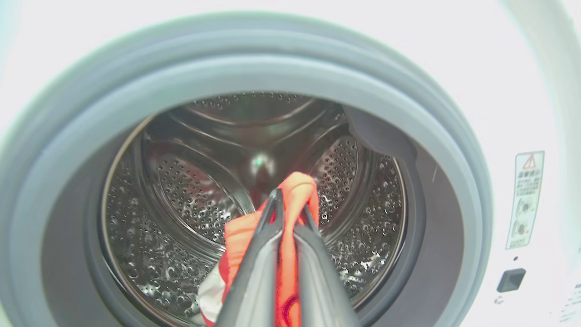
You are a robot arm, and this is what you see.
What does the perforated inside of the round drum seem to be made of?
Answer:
Shiny metal, likely stainless steel
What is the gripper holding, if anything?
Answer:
An orange and white piece of fabric
does pixel (511, 59) exceed 17 cm in distance from the camera
Write 1 for yes and 0 for no.
Answer:
0
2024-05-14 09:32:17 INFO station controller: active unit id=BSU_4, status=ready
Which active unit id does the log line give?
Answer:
The active unit id in the log line is BSU_4.
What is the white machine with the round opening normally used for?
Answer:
It is normally used for washing clothes.
Which one is deeper in the image, the warning sticker @ (525, 200) or pixel (59, 96)? Reply in plain English.
Answer:
The warning sticker @ (525, 200) is further away.
how far apart the warning sticker @ (525, 200) and pixel (233, 70)
(in centimetres) Reply in plain English.
Answer:
About 17.8 cm.
